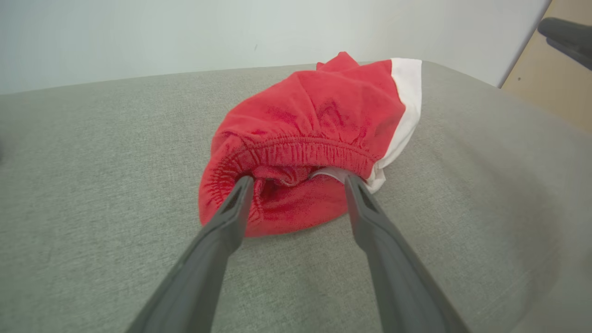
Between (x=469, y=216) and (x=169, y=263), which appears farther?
(x=469, y=216)

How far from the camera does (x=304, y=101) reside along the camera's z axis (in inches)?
5.91

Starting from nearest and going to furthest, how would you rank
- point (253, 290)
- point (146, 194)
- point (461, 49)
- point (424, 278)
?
point (424, 278) < point (253, 290) < point (146, 194) < point (461, 49)

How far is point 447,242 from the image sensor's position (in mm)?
179

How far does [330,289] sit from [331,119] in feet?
0.373

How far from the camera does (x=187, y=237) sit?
0.500 ft

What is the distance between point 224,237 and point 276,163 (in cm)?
6.1

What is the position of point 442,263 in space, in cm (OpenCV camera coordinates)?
(11.1, 6.7, 16.6)

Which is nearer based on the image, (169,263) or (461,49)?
(169,263)

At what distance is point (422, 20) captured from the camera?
0.704 m

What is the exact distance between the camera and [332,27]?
61.0 cm

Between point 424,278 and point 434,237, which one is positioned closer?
point 424,278

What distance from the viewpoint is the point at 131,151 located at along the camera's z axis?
19.8 cm

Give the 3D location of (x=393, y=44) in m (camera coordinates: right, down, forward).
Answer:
(0.320, -0.431, 0.720)

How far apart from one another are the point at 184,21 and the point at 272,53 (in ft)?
0.708

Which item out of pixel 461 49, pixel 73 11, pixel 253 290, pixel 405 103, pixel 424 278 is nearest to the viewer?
pixel 424 278

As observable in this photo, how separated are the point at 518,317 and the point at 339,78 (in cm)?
21.4

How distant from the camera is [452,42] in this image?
811mm

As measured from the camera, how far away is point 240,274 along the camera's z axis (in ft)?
0.466

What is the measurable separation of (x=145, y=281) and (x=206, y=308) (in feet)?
0.317

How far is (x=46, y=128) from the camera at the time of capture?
0.213 meters

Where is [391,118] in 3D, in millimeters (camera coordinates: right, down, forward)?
(76, -46, 177)

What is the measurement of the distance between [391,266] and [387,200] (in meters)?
0.141
